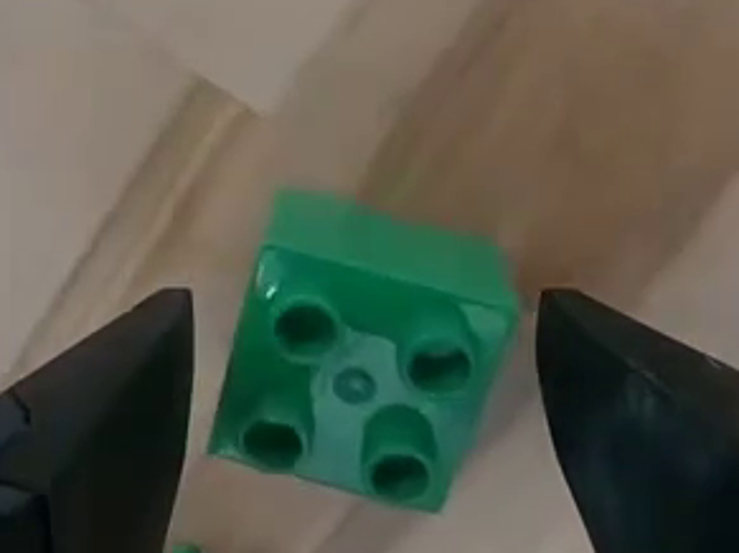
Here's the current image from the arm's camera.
Looking at the picture, what's the actual width of the green block at pixel [382, 305] (inches)? Digits only.

1.2

